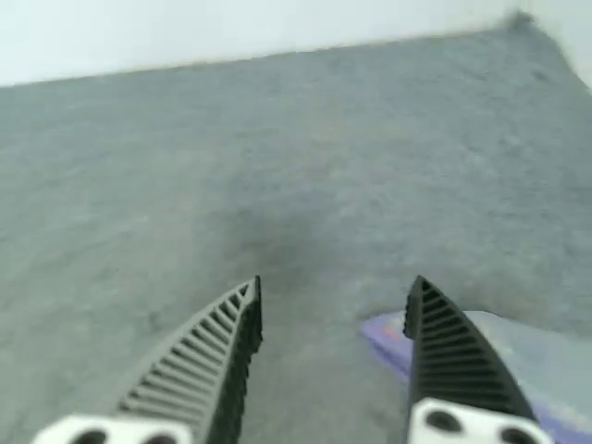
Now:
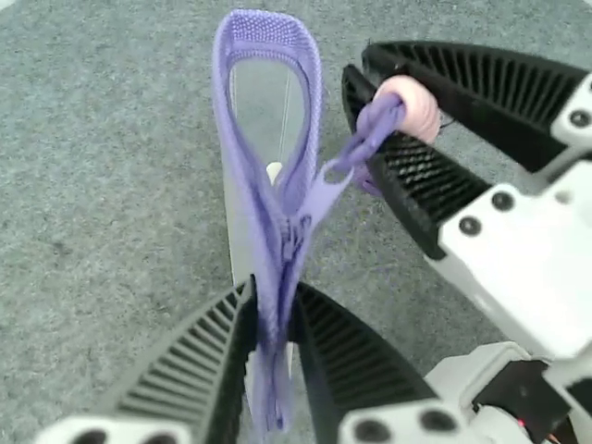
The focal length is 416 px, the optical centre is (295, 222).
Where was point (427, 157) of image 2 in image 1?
moved
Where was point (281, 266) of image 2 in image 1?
moved
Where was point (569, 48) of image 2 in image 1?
out of view
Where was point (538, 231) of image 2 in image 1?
out of view
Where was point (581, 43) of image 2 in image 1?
out of view
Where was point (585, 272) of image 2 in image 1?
out of view
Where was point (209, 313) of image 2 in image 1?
on the gripper
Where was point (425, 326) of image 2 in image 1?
out of view
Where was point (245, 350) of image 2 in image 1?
on the gripper
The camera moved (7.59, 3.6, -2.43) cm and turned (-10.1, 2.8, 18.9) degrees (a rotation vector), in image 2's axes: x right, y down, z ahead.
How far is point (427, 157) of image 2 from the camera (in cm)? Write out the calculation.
Same point in image 1: it moved, so can't triangulate
Depth by eye: about 13.2 cm
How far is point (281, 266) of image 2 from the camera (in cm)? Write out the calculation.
Same point in image 1: it moved, so can't triangulate
Depth by eye: about 12.3 cm
